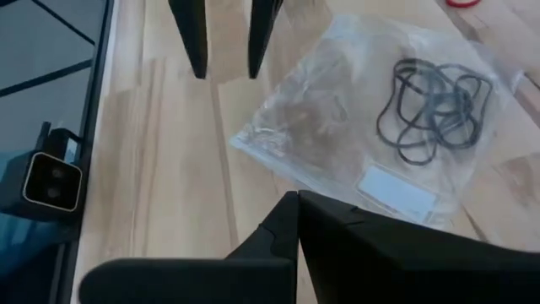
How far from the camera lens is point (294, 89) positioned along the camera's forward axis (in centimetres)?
24.8

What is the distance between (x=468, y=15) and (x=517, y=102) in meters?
0.096

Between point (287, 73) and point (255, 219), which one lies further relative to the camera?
point (287, 73)

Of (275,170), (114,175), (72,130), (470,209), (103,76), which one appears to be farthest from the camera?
(103,76)

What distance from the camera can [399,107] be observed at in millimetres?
216

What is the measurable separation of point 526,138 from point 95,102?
0.394m

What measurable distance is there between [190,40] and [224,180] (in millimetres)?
112

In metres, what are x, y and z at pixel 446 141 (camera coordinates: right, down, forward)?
(0.126, -0.009, 0.195)

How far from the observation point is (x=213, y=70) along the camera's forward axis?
28.4 centimetres

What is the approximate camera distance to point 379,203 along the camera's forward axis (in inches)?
7.39

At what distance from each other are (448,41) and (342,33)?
0.091 meters

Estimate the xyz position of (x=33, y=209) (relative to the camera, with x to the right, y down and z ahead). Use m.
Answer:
(-0.182, 0.042, 0.207)

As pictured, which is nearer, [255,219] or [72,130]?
[255,219]

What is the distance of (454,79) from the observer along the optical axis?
215 millimetres

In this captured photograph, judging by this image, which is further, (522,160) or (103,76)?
(103,76)

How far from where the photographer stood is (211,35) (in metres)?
0.310

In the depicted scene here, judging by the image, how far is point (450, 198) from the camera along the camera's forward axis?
0.178 meters

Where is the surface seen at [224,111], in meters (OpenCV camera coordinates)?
(-0.044, -0.039, 0.256)

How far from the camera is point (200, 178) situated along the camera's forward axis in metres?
0.230

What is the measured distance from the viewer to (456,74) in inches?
8.52

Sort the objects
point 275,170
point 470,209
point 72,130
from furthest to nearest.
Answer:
point 72,130
point 275,170
point 470,209

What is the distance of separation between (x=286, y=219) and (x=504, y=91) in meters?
0.220

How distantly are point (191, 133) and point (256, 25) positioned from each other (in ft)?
0.444
